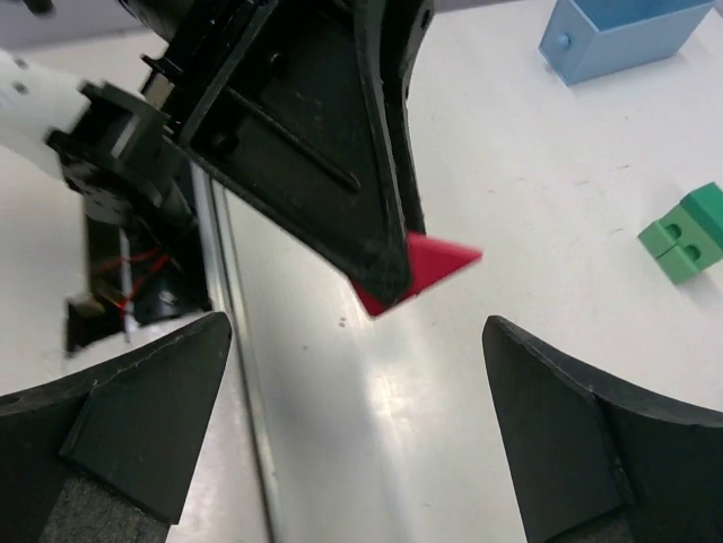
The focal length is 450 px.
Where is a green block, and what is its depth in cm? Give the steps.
Pixel: (676, 263)
Edge pixels: (667, 252), (688, 279)
Size in pixels = sqrt((688 - 667)**2 + (279 - 252)**2) = 34 px
True size ~ 3.1 cm
Depth = focal length * true size / size in pixels = 450 * 3.1 / 34 = 41.0 cm
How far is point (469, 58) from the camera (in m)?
0.563
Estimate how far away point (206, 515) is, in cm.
33.4
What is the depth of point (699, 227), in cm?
38.9
